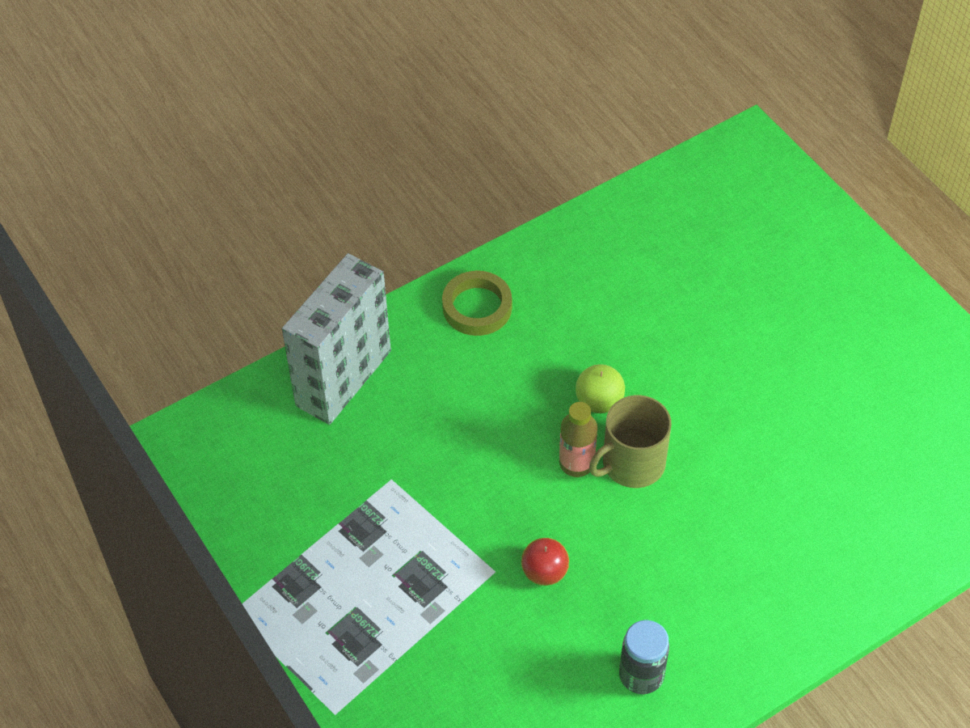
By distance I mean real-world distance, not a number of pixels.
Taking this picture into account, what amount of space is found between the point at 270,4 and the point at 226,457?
1890 millimetres

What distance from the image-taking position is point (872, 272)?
8.805 feet

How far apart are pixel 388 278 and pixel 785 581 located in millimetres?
1478

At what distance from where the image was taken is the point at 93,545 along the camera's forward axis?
328.0 cm

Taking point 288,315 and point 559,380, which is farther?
point 288,315

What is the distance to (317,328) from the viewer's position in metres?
2.391

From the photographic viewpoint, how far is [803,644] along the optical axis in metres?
2.325

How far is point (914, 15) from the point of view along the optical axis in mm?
4068

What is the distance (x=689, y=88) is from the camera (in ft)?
12.932

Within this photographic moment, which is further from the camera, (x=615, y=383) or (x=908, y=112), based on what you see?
(x=908, y=112)

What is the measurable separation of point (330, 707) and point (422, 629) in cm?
16.3

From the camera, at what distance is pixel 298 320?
7.869 ft

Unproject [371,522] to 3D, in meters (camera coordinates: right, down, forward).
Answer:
(-0.159, 0.223, 2.438)

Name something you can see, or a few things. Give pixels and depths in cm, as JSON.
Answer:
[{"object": "mug", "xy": [634, 442], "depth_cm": 250.6}]

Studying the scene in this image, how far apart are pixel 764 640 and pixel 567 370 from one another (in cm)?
50.7

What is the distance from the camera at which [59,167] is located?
3.823 m

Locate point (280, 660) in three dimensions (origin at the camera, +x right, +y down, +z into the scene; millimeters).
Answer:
(-273, 395, 2319)

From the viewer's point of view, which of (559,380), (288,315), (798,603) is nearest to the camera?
(798,603)
